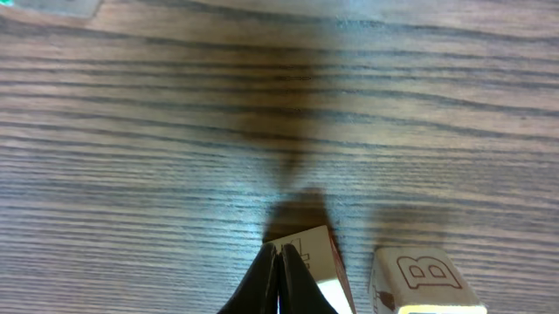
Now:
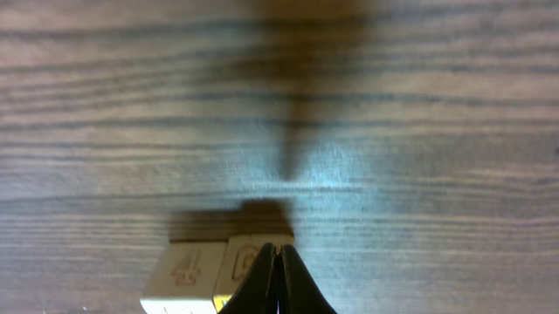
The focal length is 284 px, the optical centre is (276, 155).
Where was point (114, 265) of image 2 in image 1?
[200, 277]
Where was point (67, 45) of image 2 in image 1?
[269, 28]
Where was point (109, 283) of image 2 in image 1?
[183, 299]
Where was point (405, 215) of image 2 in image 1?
[534, 234]
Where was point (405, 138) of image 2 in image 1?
[556, 154]
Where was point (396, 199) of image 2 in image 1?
[529, 216]
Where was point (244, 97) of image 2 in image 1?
[422, 99]
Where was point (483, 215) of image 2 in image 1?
out of view
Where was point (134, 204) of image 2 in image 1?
[260, 203]
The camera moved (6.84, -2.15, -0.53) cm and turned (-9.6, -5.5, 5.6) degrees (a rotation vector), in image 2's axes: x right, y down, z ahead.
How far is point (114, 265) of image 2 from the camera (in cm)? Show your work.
Match in image 1: (200, 277)
Lens distortion: small
With the camera's turn undone = (200, 277) rotated by (9.6, 5.5, -5.6) degrees = (241, 227)
Disparity in x = 241 − 114 = 127 px
Pixels from centre = 241 − 276 = -35 px
Depth = (focal length × move right − pixels from centre × move ahead) ÷ disparity = (284 × 6.84 − (-35) × (-0.53)) ÷ 127 = (1942.56 − 18.55) ÷ 127 = 1924.01 ÷ 127 = 15.1 cm
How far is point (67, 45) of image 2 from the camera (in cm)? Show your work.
Match in image 1: (269, 28)
Lens distortion: small
With the camera's turn undone = (269, 28) rotated by (9.6, 5.5, -5.6) degrees = (281, -34)
Disparity in x = 281 − 67 = 214 px
Pixels from centre = 281 − 276 = 5 px
Depth = (focal length × move right − pixels from centre × move ahead) ÷ disparity = (284 × 6.84 − 5 × (-0.53)) ÷ 214 = (1942.56 − (-2.65)) ÷ 214 = 1945.21 ÷ 214 = 9.1 cm
